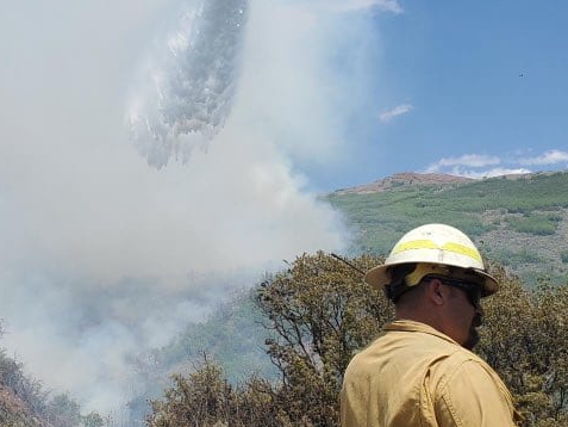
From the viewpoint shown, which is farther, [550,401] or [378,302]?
[378,302]

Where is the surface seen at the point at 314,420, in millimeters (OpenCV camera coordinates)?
(587, 4365, 12441)

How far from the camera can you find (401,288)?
284 cm

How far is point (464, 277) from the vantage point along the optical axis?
2.78 m

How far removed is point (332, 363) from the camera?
12261 mm

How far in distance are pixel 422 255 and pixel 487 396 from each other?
2.21 ft

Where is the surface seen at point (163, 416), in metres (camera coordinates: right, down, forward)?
(-3.24, 5.43, 15.18)

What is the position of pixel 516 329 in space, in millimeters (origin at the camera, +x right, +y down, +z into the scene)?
(4020, 2099, 11143)

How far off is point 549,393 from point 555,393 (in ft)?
0.34

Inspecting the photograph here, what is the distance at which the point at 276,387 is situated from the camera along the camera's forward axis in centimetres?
1379

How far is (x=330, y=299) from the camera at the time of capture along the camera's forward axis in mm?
12600

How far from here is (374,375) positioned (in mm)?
2554

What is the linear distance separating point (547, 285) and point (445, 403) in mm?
10846

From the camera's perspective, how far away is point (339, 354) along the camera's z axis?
481 inches

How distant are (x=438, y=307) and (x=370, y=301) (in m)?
9.57

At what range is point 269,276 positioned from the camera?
14152 mm

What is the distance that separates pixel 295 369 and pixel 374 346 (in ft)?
33.5

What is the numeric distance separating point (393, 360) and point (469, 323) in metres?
0.49

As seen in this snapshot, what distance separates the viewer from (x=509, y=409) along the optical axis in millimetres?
2464
